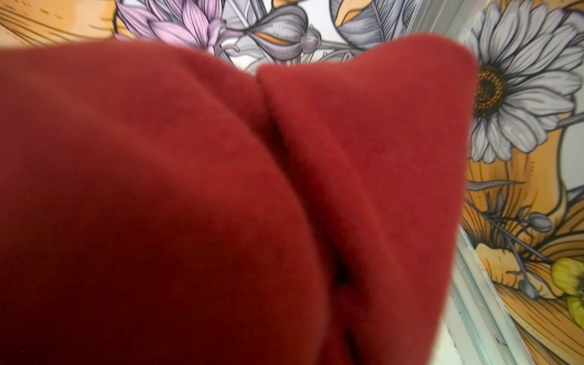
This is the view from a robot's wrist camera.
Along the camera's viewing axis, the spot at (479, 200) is 8.5 in out.
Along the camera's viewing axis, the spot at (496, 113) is 7.2 in out.
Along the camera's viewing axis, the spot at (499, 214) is 7.8 in out.
